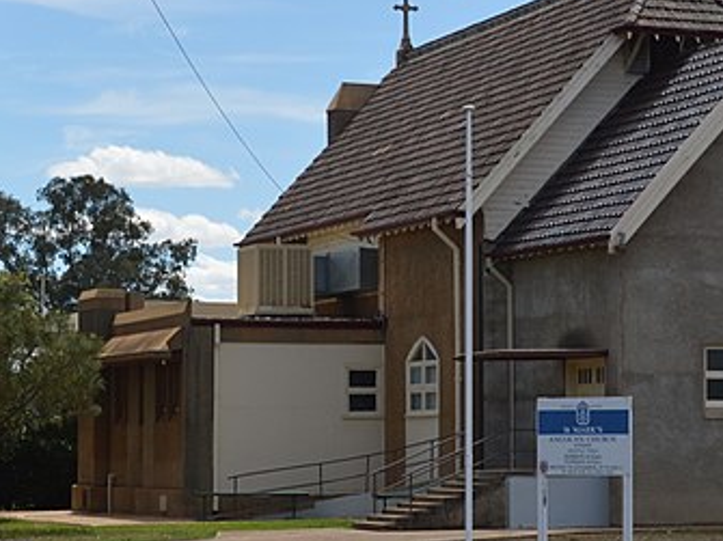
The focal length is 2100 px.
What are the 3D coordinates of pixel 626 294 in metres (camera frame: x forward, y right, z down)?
(34.21, 4.34, 0.39)

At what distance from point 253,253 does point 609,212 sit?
1180 cm

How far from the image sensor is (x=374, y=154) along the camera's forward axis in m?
45.1

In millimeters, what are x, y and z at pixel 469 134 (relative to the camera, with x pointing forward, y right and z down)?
(26323, 1352, -1706)

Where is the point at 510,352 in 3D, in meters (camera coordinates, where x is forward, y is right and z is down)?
(34.67, 2.46, 1.36)

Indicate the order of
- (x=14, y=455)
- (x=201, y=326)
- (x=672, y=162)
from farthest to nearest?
(x=14, y=455) > (x=201, y=326) > (x=672, y=162)

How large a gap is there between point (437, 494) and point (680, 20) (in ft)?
34.6

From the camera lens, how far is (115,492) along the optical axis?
46100mm

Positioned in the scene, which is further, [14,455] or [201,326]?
[14,455]

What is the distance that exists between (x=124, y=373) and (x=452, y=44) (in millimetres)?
10522

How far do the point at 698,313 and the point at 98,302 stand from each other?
16990 mm

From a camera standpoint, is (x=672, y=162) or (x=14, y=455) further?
(x=14, y=455)

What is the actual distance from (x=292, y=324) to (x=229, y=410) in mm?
2077

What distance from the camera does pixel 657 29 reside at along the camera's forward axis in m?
38.8

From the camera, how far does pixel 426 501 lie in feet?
115

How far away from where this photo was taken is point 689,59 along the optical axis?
38269mm

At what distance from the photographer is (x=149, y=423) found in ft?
144

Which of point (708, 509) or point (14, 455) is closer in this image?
point (708, 509)

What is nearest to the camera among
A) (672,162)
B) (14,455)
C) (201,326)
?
(672,162)

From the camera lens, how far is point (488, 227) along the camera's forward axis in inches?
1486

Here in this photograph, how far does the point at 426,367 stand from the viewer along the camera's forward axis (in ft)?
129

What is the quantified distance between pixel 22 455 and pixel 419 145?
51.9 feet

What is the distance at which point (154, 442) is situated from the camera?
43381mm
